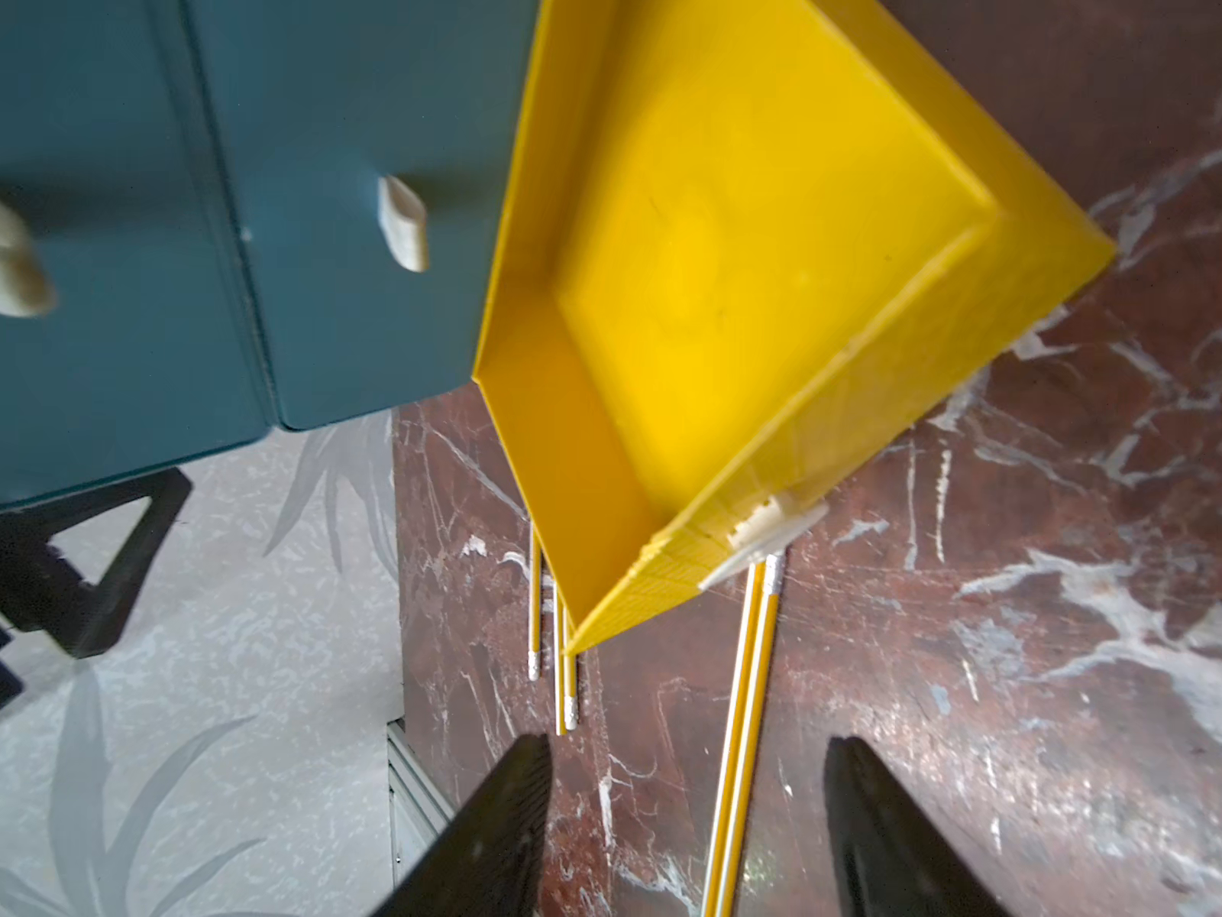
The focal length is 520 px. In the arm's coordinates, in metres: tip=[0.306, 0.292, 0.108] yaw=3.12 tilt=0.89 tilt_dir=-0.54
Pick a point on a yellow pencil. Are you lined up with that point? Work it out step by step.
Yellow pencil: pixel (725, 778)
Where the gripper would land if it went straight down: (921, 618)
Offset right in the image ≈ -0.077 m
Offset up in the image ≈ -0.085 m
Image right, in the arm's axes = (cos(yaw), sin(yaw)) = (cos(3.12), sin(3.12)) = (-1.000, 0.022)
Image up, in the arm's axes = (-sin(yaw), cos(yaw)) = (-0.022, -1.000)
Move = offset right × image right + offset up × image up = -0.077 × (-1.000, 0.022) + (-0.085) × (-0.022, -1.000) = (0.079, 0.083) m
New position = tip + move = (0.306, 0.292) + (0.079, 0.083) = (0.385, 0.375) m
Distance to move = √(0.079² + 0.083²) = 0.115 m
Lined up (within 0.02 m)? 0.115 ≥ 0.02, so no
